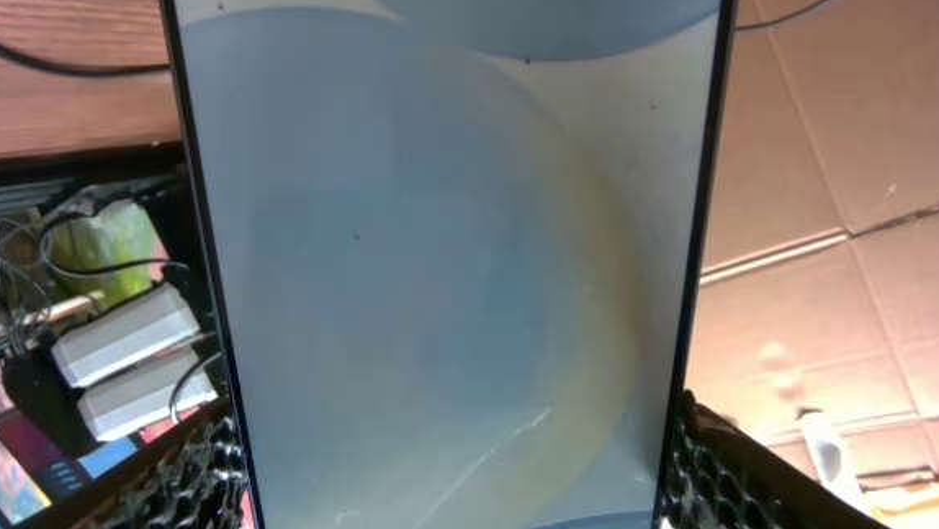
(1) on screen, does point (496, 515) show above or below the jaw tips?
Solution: Below.
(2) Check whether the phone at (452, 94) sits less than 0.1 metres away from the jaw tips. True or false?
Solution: True.
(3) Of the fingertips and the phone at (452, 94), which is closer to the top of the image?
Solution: The phone at (452, 94).
